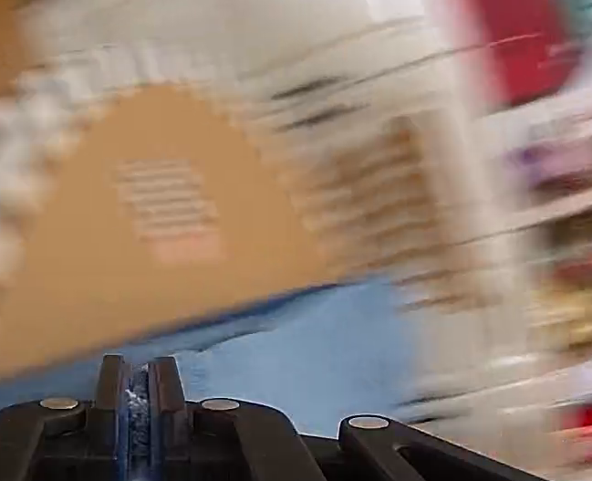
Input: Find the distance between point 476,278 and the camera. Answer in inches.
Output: 60.5 in
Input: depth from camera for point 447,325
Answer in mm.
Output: 1721 mm
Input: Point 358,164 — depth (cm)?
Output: 146.2 cm
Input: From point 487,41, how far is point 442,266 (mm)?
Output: 505 mm
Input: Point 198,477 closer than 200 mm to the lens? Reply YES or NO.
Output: YES
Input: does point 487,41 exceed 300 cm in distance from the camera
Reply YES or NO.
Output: NO
